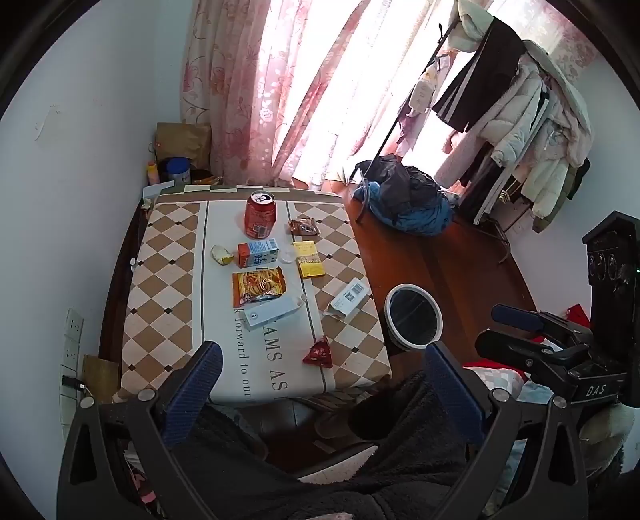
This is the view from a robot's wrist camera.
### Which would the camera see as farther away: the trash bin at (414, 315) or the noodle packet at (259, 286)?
The trash bin.

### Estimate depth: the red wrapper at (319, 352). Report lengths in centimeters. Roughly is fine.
45 cm.

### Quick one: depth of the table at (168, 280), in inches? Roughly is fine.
18 in.

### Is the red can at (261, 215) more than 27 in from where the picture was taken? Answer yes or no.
No.

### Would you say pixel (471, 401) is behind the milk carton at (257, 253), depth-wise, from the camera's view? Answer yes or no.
No.

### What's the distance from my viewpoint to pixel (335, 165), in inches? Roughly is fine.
55 in.

